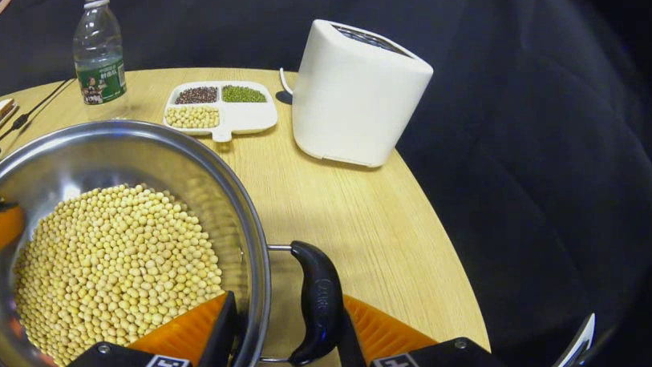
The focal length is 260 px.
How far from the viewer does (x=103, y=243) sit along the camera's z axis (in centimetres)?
13.9

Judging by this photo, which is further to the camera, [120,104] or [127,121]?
[120,104]

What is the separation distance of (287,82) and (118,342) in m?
0.498

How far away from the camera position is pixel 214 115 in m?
0.288

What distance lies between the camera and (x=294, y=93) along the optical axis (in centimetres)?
37.1

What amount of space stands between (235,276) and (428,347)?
12.6 centimetres

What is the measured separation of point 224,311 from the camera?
4.11 inches

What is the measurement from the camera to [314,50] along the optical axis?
0.267 m

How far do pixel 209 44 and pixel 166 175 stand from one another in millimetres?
448

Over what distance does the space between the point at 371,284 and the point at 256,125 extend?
0.774ft

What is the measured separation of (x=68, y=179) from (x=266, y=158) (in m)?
0.215

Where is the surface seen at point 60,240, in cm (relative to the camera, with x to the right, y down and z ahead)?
(-21.2, 5.5, 11.8)

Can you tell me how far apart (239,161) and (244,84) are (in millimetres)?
203

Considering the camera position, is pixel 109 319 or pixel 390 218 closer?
pixel 109 319

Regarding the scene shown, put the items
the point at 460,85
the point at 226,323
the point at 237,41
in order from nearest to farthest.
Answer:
1. the point at 226,323
2. the point at 237,41
3. the point at 460,85

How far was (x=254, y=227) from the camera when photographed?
13.1 centimetres

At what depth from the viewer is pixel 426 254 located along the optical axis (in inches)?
9.46

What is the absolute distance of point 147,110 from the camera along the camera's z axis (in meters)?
0.295

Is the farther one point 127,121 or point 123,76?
point 123,76

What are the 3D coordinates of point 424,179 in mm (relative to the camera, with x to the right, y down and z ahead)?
(332, -17, 815)

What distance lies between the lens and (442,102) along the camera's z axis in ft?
2.182

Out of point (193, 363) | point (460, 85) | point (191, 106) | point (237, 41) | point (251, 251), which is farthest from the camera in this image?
point (460, 85)

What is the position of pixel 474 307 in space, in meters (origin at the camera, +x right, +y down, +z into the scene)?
(0.165, 0.142, 0.207)
